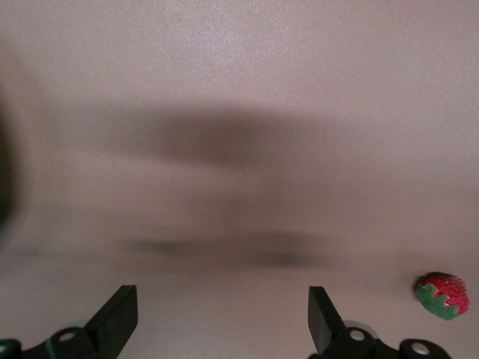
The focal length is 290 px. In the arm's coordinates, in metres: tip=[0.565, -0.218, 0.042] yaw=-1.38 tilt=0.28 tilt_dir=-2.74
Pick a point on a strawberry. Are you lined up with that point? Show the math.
Strawberry: pixel (441, 292)
Where the gripper would land: (223, 246)
Gap right in the picture ≈ 0.161 m
Gap up in the picture ≈ -0.039 m
Picture right, in the arm's axes = (cos(yaw), sin(yaw)) = (cos(-1.38), sin(-1.38)) = (0.190, -0.982)
Picture up, in the arm's axes = (-sin(yaw), cos(yaw)) = (0.982, 0.190)
Move = gap right * picture right + gap up * picture up = 0.161 * (0.190, -0.982) + (-0.039) * (0.982, 0.190) = (-0.008, -0.166) m
New position = tip + move = (0.565, -0.218) + (-0.008, -0.166) = (0.557, -0.384) m
Distance to move = sqrt((-0.008)^2 + (-0.166)^2) = 0.166 m
Lined up (within 0.02 m)? 0.166 >= 0.02, so no
